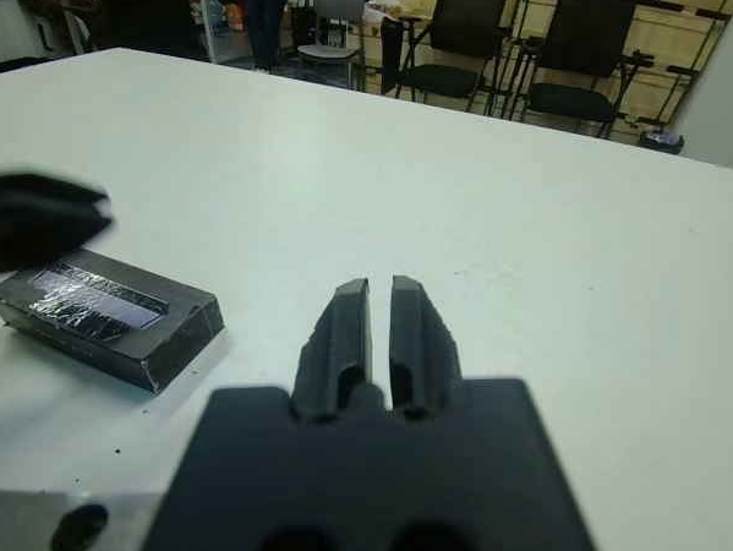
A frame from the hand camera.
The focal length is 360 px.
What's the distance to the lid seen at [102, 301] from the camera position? Somewhere near 21 cm.
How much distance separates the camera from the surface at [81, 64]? It's about 70 cm away.
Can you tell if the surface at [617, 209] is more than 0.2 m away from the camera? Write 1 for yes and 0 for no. 1
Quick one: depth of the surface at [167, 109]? Depth: 53 cm.
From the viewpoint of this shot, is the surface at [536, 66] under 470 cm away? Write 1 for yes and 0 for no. 1
